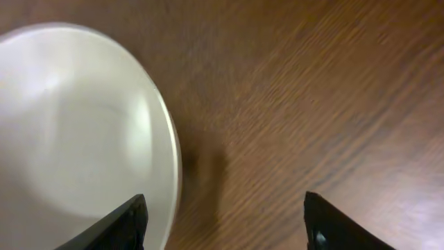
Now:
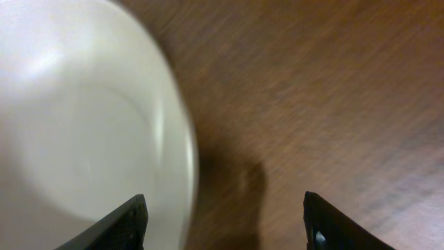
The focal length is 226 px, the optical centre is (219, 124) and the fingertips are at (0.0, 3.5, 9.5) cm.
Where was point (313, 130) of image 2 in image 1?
[269, 130]
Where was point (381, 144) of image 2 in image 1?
[320, 137]
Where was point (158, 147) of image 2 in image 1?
[147, 146]
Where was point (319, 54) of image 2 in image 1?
[271, 71]
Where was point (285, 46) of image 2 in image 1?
[245, 65]
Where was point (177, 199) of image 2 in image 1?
[164, 194]
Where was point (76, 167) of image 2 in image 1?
[73, 170]
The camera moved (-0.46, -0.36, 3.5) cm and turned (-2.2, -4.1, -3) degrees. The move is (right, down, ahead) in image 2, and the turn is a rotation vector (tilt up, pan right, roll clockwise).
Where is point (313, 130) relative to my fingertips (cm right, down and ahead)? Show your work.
Same point in image 1: (269, 130)
Lens distortion: small
Corrected for the turn = (269, 130) rotated by (2.2, 4.1, 3) degrees = (286, 124)
Parallax in x = 286 - 313 = -27 px
Pixels from centre = 286 - 219 = 67 px
Depth = (focal length × move right - pixels from centre × move ahead) / parallax = (226 × (-0.46) - 67 × 3.5) / (-27) = (-103.96 - 234.5) / (-27) = -338.46 / (-27) = 12.5 cm
Right of the camera = (x - centre x) × depth / focal length = (313 - 219) × 12.5 / 226 = 5.2 cm
Down from the camera = (y - centre y) × depth / focal length = (130 - 124) × 12.5 / 226 = 0.3 cm
From the fingertips = (right, down, depth) - fingertips = (5.2, 0.3, 12.5) - (0.0, 3.5, 9.5) = (5.2, -3.2, 3.0) cm
Between the fingers? no
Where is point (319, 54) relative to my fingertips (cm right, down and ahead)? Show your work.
Same point in image 1: (271, 71)
Lens distortion: small
Corrected for the turn = (271, 71) rotated by (2.2, 4.1, 3) degrees = (292, 64)
Parallax in x = 292 - 319 = -27 px
Pixels from centre = 292 - 219 = 73 px
Depth = (focal length × move right - pixels from centre × move ahead) / parallax = (226 × (-0.46) - 73 × 3.5) / (-27) = (-103.96 - 255.5) / (-27) = -359.46 / (-27) = 13.3 cm
Right of the camera = (x - centre x) × depth / focal length = (319 - 219) × 13.3 / 226 = 5.9 cm
Down from the camera = (y - centre y) × depth / focal length = (54 - 124) × 13.3 / 226 = -4.1 cm
From the fingertips = (right, down, depth) - fingertips = (5.9, -4.1, 13.3) - (0.0, 3.5, 9.5) = (5.9, -7.6, 3.8) cm
Between the fingers? no
